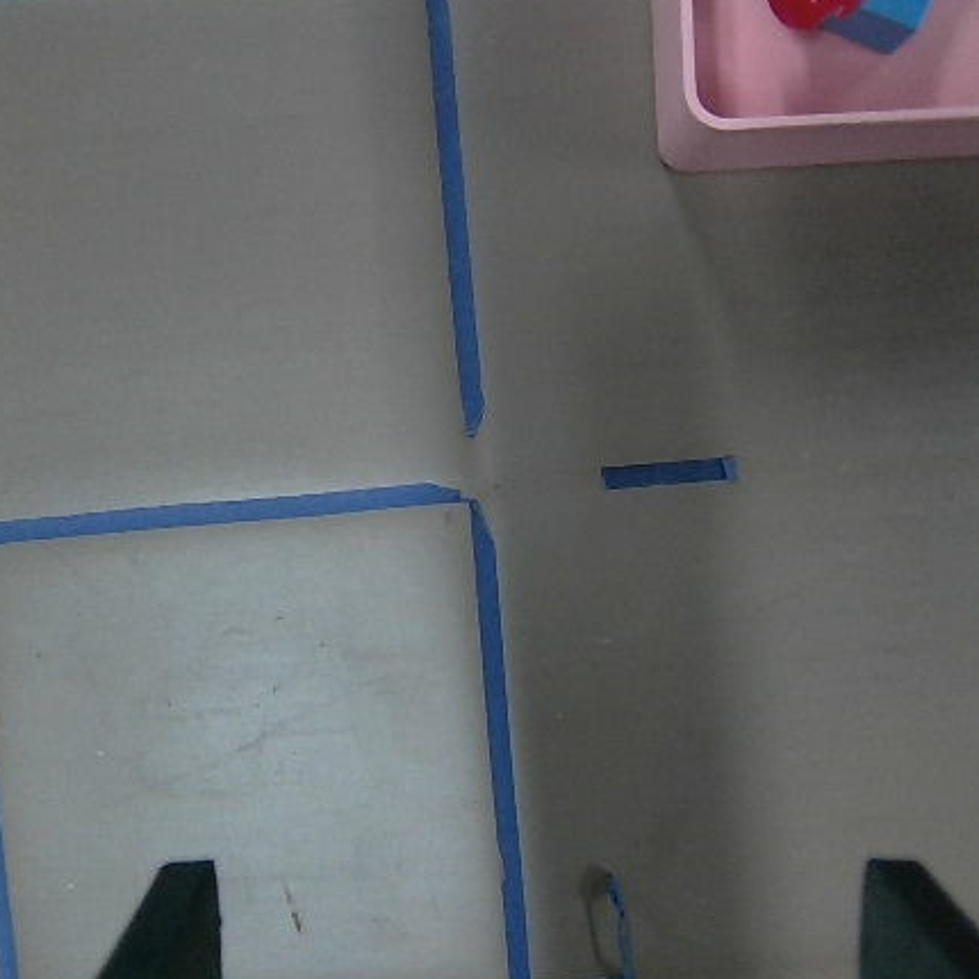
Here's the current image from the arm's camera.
I can touch the blue block at pixel column 893, row 14 with my fingertips by moving 6.2 inches to the right, 8.7 inches up and 11.5 inches forward.
